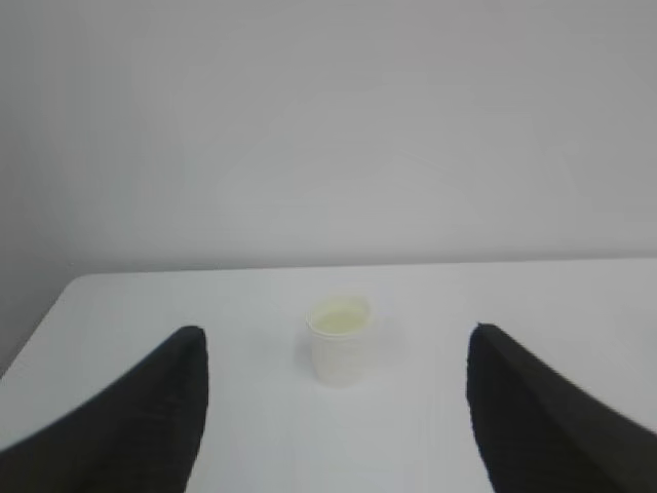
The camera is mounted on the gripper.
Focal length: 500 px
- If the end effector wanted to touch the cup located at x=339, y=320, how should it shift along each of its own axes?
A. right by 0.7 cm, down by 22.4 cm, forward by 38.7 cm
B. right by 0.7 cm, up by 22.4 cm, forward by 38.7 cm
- A.
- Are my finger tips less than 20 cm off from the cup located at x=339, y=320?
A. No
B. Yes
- A.
